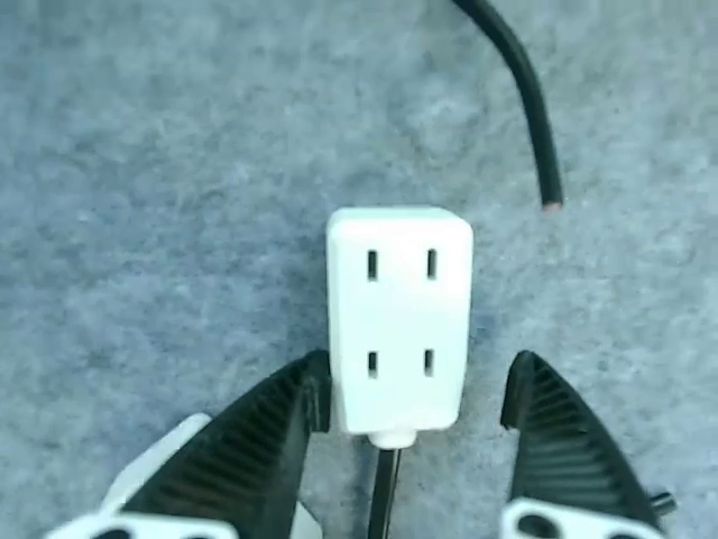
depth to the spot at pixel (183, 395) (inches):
4.8
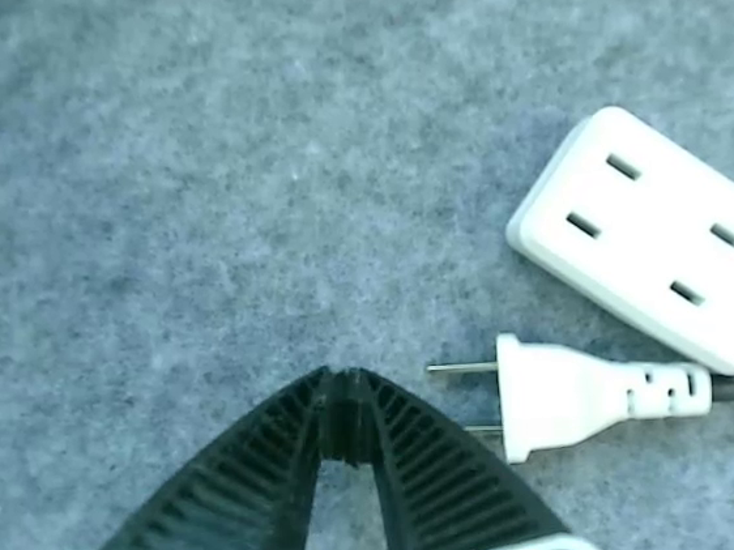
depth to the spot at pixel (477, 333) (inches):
4.8
